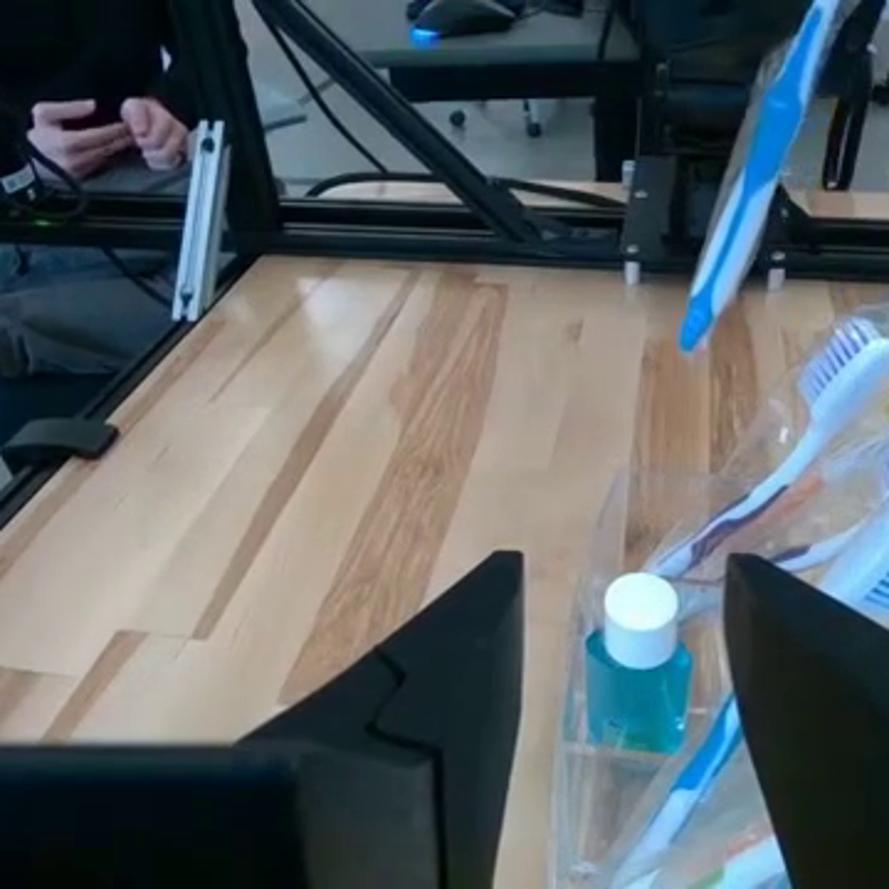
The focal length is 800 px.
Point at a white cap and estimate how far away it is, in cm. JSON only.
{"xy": [640, 611], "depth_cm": 24.1}
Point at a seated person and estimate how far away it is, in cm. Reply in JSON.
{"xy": [35, 329], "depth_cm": 104.0}
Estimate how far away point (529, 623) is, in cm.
35.5
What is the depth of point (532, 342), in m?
0.535
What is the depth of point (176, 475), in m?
0.435
